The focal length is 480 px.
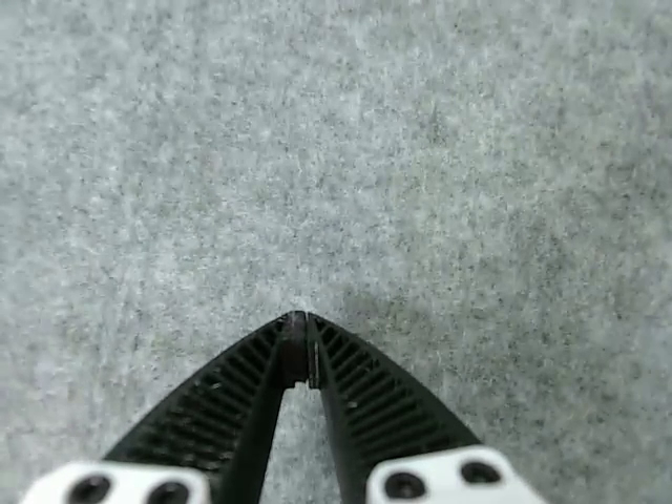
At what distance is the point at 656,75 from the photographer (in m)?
0.139

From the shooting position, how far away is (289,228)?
144 mm

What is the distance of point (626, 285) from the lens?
0.130m

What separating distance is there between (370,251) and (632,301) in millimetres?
72

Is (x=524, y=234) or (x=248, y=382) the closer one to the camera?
(x=248, y=382)

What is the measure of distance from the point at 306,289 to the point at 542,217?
0.070 metres

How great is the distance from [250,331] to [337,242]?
0.037 meters

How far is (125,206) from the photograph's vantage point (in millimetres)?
150

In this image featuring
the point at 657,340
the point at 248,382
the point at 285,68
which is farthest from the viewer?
the point at 285,68

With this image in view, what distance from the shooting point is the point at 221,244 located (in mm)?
145

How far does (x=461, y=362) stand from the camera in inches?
5.18

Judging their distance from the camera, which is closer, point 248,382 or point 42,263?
point 248,382

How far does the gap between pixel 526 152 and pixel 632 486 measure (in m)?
0.093

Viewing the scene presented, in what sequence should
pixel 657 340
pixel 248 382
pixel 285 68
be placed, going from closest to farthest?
1. pixel 248 382
2. pixel 657 340
3. pixel 285 68

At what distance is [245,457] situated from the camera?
85mm

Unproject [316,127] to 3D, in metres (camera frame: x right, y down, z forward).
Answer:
(-0.002, -0.037, 0.148)

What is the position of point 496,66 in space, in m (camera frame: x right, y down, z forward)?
(0.052, -0.054, 0.145)

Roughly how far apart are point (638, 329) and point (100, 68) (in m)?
0.180

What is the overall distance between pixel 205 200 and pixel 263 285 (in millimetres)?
32

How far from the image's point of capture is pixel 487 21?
147mm

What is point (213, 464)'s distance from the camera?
7.9 cm

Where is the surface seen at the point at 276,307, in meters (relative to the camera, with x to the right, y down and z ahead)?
(-0.014, 0.018, 0.140)
